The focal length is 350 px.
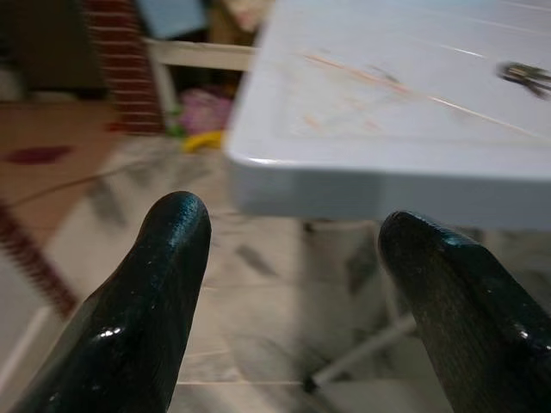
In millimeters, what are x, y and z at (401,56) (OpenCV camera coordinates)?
(113, -138, 318)

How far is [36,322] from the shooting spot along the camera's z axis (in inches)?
32.06

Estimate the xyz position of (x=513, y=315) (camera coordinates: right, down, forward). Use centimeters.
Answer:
(4.0, 1.9, 5.9)

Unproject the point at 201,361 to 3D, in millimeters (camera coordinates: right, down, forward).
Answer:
(-181, 369, 827)

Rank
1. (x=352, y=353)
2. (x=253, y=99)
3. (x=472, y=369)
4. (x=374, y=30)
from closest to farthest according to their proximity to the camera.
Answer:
1. (x=472, y=369)
2. (x=253, y=99)
3. (x=374, y=30)
4. (x=352, y=353)

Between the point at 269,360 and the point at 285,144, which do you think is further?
the point at 269,360

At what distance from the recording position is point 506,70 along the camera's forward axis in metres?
0.28

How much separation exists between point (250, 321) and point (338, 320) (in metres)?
0.23

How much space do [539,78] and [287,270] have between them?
0.80 m

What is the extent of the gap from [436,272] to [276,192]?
0.14m

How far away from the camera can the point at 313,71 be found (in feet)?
0.96

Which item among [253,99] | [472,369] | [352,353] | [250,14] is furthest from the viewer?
[250,14]

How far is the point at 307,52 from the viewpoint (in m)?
0.32

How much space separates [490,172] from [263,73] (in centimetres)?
18.6

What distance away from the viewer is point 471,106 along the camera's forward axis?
24.9 centimetres

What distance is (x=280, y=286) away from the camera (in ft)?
3.16

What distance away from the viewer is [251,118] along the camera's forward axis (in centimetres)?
23.7

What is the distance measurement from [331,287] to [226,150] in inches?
31.93

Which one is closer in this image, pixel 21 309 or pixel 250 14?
pixel 21 309

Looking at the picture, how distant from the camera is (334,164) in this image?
20.2 centimetres

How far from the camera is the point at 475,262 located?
7.0 centimetres

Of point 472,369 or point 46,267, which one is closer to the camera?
point 472,369

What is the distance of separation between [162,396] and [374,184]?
0.17 meters
